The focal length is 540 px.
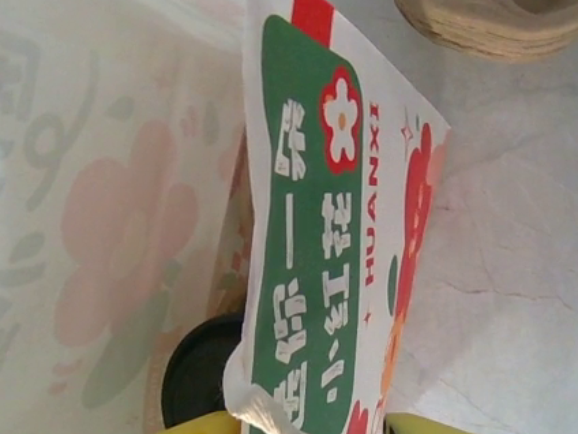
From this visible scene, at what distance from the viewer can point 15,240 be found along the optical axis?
0.17 meters

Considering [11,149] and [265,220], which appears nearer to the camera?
[265,220]

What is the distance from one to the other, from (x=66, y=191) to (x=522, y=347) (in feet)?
0.88

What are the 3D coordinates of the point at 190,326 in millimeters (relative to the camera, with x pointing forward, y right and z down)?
(261, -48, 54)

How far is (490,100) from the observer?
0.32 meters

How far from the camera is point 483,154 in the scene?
1.054ft

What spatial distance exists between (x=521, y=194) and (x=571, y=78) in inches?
2.82

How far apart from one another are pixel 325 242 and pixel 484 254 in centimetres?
25.0

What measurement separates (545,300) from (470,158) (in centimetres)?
9.5

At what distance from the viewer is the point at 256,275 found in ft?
0.25

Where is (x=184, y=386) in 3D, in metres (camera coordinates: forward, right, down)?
(0.226, -0.044, 0.072)

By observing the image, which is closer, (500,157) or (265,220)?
(265,220)

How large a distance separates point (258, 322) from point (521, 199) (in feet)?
0.91

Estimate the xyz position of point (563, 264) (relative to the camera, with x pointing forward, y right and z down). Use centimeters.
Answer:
(30.7, 16.1, 2.8)

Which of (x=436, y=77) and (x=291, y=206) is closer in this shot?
(x=291, y=206)

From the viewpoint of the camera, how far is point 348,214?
111 mm

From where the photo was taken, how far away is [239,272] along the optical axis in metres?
0.32

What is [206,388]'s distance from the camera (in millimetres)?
224

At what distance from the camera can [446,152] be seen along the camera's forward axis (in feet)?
1.07

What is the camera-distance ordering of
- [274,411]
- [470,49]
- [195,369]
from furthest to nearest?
[470,49], [195,369], [274,411]

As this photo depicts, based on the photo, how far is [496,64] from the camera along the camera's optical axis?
1.046ft

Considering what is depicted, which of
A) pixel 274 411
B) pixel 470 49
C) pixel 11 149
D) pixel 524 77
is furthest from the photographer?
pixel 524 77

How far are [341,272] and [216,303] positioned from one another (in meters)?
0.19
